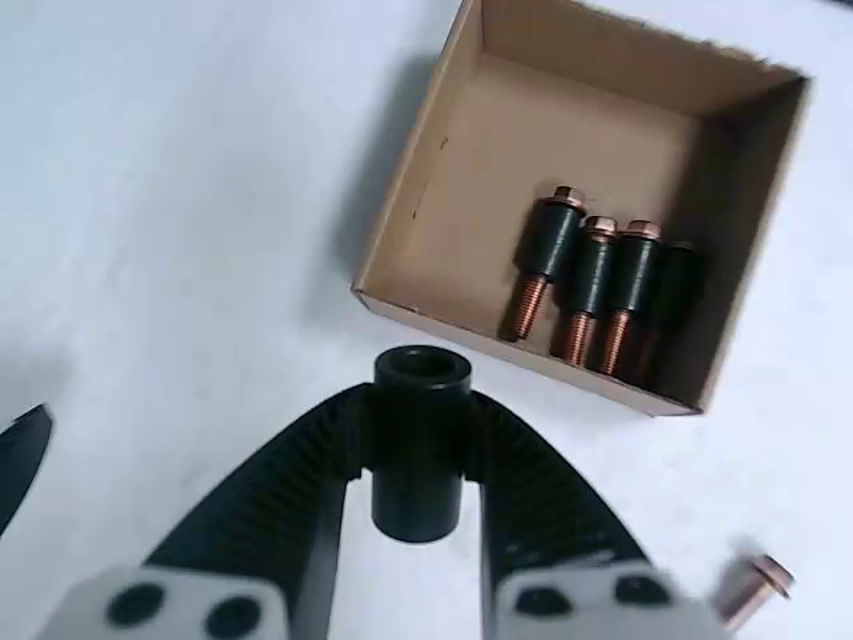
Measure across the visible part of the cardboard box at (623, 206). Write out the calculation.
Real span ≈ 14.9 cm
Endpoints: (413, 131), (755, 254)
Span in the image = √((755 − 413)² + (254 − 131)²) = 363 px
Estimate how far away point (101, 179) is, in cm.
31.5
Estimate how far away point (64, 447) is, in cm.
29.6
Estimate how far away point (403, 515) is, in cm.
13.3
